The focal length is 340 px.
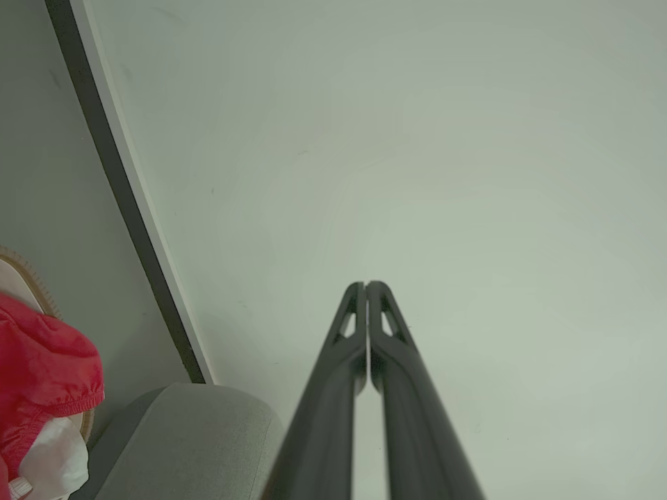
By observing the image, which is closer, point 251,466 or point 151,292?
point 251,466

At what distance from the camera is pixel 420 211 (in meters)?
0.656

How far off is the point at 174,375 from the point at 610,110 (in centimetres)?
111.7

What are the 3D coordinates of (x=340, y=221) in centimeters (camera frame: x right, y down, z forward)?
(1.6, -5.7, 68.7)

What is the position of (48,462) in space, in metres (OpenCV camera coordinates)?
(-0.344, 0.257, 0.404)

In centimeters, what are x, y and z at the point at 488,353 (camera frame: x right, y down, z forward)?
(39.5, 26.5, 82.5)

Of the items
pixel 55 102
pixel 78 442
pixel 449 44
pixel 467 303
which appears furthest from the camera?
pixel 467 303

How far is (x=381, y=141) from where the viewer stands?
598mm

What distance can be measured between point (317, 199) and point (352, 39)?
27.3 cm

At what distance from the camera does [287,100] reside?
583mm

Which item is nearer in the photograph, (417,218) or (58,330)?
(58,330)

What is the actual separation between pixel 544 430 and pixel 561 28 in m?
1.055

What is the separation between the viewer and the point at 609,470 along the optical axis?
1.041 m

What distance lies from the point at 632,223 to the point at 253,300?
819 mm

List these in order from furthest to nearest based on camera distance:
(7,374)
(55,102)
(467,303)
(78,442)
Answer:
1. (467,303)
2. (55,102)
3. (78,442)
4. (7,374)

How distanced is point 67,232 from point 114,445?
0.377m

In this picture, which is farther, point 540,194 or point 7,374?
point 540,194

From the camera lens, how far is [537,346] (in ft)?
2.605

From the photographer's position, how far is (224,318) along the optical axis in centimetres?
85.9

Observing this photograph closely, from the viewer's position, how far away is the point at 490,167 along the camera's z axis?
0.596 m

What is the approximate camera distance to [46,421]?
426 mm

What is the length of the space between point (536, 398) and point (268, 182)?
920 millimetres

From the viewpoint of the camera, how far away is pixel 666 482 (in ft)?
3.445
